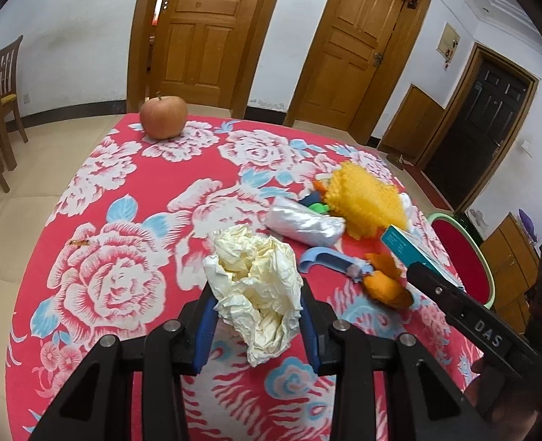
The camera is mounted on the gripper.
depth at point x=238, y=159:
29.5 cm
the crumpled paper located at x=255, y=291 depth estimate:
9.6 cm
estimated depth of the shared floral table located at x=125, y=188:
20.4 cm
